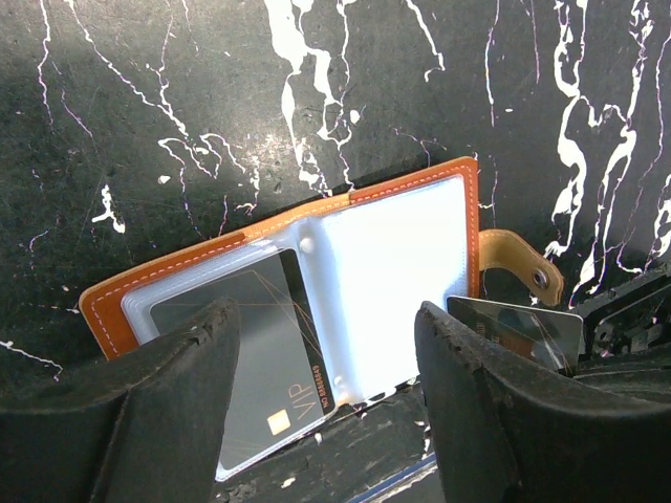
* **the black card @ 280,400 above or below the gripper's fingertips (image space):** below
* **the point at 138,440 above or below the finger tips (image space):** below
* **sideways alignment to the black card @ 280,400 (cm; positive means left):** 1.9
